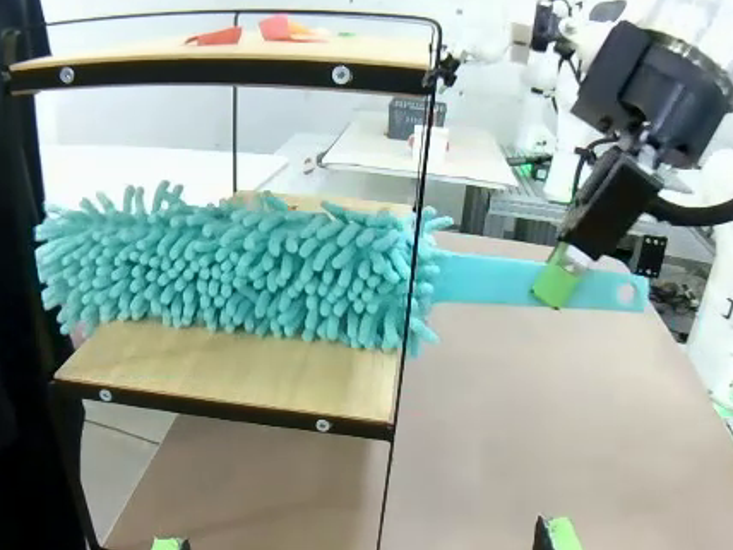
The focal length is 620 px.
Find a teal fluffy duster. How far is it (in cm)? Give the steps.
Pixel: (256, 266)
Opposite edges: (237, 329), (245, 198)
Span in pixels = √((245 − 237)² + (329 − 198)²) = 131 px
Real span ≈ 8.6 cm
Distance from the camera = focal length × real span ÷ span in pixels = 620 × 8.6 ÷ 131 = 40.7 cm
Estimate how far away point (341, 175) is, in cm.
205.1
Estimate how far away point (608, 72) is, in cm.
31.3
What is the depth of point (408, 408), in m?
0.612
